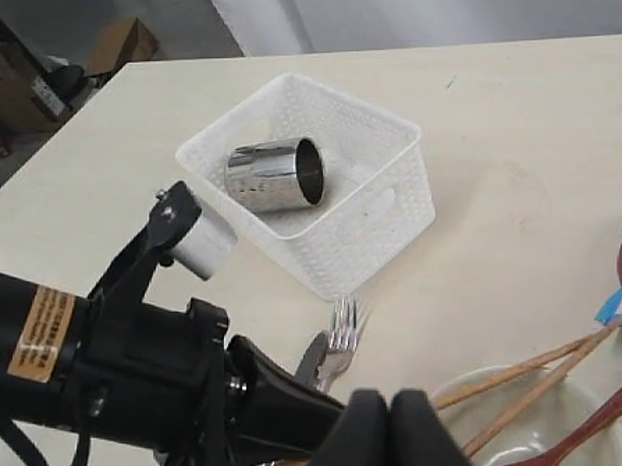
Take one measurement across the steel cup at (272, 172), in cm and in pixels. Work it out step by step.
Actual size ≈ 6.4 cm
Edges: (268, 143), (279, 212)
Size in pixels = √((279 − 268)² + (212 − 143)²) = 70 px
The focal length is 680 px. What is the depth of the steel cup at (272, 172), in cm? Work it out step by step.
Distance = focal length × actual size / size in pixels = 680 × 6.4 / 70 = 62.2 cm
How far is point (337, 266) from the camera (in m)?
0.535
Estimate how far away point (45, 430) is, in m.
0.584
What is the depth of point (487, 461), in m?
0.424
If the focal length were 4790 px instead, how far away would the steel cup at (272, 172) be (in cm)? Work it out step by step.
Distance = focal length × actual size / size in pixels = 4790 × 6.4 / 70 = 437.9 cm
